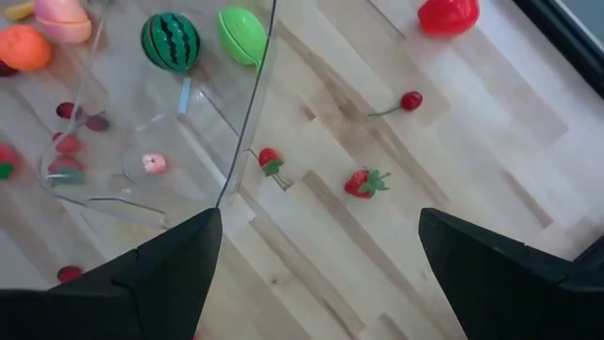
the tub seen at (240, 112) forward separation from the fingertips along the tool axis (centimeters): 27.7
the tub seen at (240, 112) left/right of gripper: left
